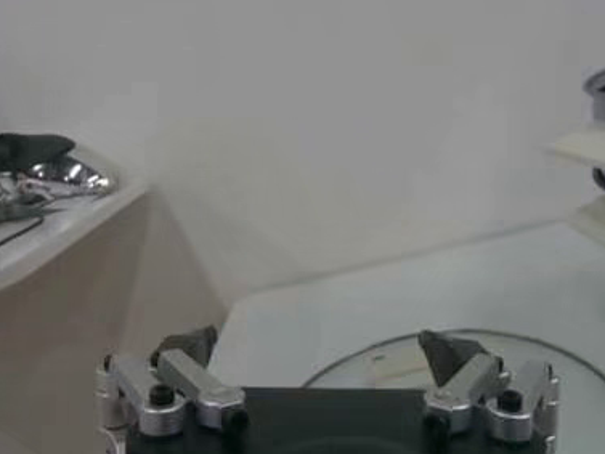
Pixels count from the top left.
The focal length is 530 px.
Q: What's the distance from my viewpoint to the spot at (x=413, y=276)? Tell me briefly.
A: About 685 millimeters.
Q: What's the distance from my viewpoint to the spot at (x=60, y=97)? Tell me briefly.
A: About 711 millimeters.
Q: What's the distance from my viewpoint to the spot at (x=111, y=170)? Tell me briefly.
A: About 712 millimeters.
